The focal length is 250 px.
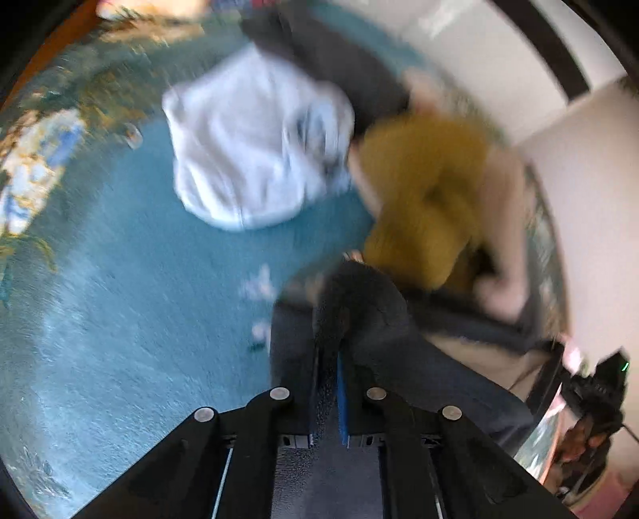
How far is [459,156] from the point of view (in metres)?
0.158

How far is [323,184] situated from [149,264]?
190 millimetres

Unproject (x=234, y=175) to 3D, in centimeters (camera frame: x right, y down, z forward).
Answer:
(-8.1, -9.6, 20.8)

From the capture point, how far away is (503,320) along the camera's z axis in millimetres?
190

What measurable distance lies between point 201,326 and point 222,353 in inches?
1.17

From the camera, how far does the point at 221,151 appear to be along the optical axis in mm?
204

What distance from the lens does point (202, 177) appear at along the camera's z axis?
0.656 ft

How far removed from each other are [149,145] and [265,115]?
0.136 metres

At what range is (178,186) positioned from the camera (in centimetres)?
19.4

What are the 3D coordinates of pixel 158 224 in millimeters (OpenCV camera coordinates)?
(-152, -48, 190)

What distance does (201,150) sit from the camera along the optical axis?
7.83 inches

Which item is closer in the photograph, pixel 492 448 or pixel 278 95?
pixel 492 448

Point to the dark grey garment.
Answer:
(380, 319)

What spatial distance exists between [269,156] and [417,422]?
237mm

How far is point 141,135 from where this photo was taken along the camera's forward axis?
7.46 inches

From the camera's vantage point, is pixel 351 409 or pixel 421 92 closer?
pixel 351 409

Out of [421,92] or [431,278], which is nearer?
[431,278]

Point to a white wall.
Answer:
[590, 168]

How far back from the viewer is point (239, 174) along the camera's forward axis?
0.688 ft

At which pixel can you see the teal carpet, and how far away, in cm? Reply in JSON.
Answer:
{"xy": [119, 319], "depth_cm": 16.1}
